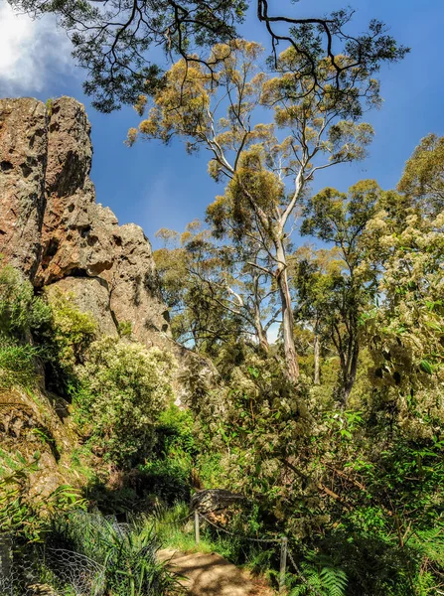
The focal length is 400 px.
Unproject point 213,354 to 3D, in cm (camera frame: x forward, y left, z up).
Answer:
(2666, 59, -370)

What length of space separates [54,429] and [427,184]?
52.7 feet

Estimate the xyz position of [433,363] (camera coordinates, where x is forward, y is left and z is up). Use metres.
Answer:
(3.04, -1.59, -0.49)

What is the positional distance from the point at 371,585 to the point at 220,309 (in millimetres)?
22252

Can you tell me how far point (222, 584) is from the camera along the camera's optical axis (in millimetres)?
4637

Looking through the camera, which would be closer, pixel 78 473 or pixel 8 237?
pixel 78 473

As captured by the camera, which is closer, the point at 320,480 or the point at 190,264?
the point at 320,480

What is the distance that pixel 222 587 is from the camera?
4.57 metres

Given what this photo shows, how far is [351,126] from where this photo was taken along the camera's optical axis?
16.3 m

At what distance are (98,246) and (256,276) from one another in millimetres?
9919

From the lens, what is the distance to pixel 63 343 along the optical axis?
1161 centimetres

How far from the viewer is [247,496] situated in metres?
4.86

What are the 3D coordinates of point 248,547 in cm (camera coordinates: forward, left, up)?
(554, -37, -342)

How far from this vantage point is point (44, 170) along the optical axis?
42.4 feet

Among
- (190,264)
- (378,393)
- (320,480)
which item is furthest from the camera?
(190,264)

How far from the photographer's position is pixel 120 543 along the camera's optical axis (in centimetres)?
380

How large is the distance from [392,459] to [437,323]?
8.85ft

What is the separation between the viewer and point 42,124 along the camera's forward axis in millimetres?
12695

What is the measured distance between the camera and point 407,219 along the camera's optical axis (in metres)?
6.68

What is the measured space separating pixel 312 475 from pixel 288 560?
52.5 inches

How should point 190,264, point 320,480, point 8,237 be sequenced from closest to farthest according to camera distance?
point 320,480 < point 8,237 < point 190,264

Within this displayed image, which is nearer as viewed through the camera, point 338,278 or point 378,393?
point 378,393

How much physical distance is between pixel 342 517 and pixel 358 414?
57.3 inches
